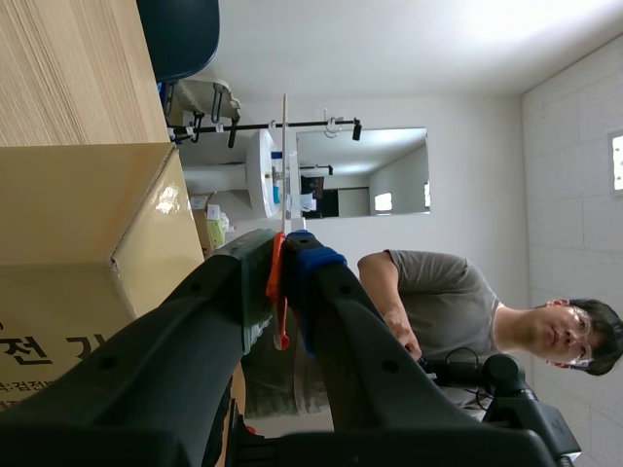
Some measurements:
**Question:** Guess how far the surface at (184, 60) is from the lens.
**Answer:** 1.6ft

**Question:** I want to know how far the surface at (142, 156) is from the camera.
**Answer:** 0.6ft

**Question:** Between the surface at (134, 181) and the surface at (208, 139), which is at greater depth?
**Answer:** the surface at (208, 139)

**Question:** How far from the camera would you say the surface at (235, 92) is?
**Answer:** 7.9ft

